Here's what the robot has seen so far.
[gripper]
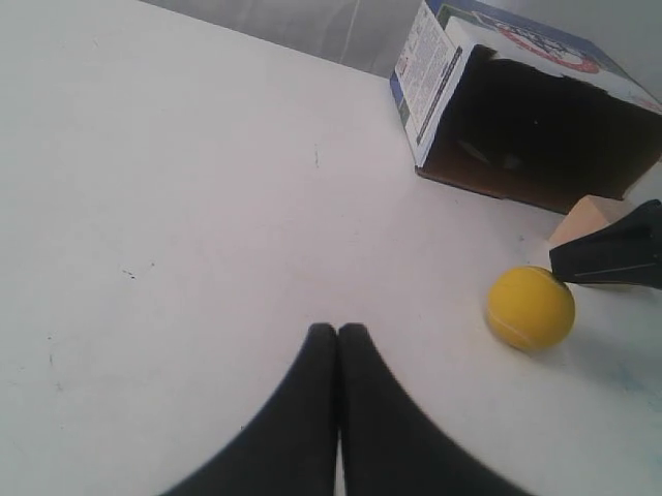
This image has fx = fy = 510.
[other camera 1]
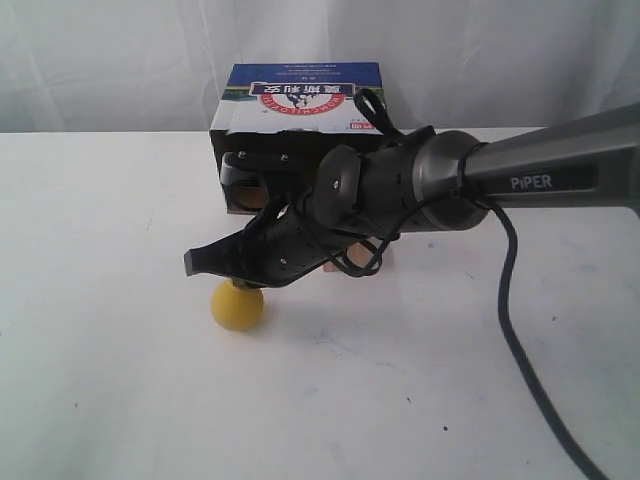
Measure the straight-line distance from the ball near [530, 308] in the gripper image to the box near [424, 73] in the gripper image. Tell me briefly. Around 12.6 inches, point to point.
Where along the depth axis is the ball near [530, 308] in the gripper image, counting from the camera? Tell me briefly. Somewhere near 13.4 inches.
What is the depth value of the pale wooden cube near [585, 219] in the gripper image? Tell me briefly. Approximately 18.2 inches.
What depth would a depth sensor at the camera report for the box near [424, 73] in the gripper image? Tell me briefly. Its depth is about 22.3 inches.
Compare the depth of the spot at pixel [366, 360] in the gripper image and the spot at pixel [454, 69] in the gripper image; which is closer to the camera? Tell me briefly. It looks like the spot at pixel [366, 360] in the gripper image is nearer.
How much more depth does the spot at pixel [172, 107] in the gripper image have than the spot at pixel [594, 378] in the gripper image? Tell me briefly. Around 4.2 inches, I think.
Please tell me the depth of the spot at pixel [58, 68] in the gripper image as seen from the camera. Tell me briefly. Its depth is about 18.4 inches.
